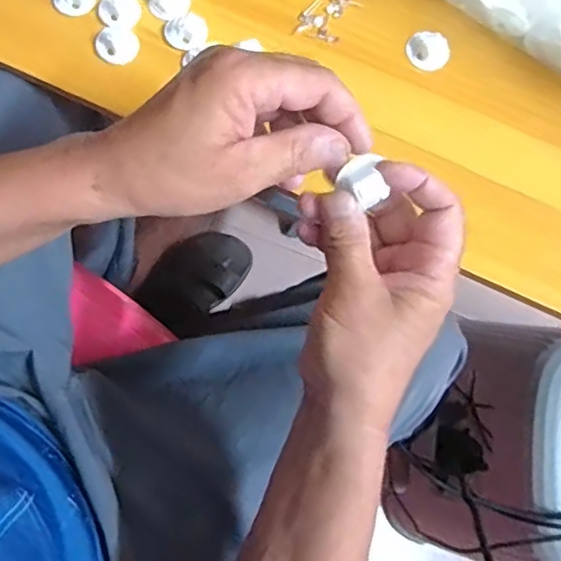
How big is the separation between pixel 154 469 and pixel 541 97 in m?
0.429

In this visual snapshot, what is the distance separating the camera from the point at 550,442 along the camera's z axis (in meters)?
0.694

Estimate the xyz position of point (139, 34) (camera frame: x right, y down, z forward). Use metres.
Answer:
(-0.110, -0.194, 0.442)

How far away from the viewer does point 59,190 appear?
269 millimetres

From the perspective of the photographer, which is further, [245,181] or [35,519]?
[35,519]

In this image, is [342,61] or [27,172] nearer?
[27,172]

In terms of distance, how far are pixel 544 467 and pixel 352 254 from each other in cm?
45.7

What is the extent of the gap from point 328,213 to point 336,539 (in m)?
0.167

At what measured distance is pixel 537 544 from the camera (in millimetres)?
687

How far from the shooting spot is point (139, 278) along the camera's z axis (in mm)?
817

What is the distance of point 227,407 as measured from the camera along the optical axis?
1.619 feet

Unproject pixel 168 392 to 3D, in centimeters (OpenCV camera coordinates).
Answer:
(-9.7, 9.3, 51.9)

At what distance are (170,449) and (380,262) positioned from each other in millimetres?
247

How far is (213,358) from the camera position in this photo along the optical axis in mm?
513

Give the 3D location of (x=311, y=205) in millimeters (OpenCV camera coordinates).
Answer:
(16, -44, 346)

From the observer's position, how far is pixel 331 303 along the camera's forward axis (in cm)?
32.8

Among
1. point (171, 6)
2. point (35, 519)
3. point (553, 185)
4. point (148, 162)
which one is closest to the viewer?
point (148, 162)

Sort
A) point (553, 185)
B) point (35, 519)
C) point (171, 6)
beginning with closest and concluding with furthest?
point (35, 519)
point (171, 6)
point (553, 185)

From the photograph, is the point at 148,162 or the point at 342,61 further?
the point at 342,61

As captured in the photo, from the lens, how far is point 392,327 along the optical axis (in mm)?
327

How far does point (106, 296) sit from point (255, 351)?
0.661ft

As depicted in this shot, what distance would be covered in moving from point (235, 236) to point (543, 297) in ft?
1.664

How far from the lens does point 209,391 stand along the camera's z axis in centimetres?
50.4
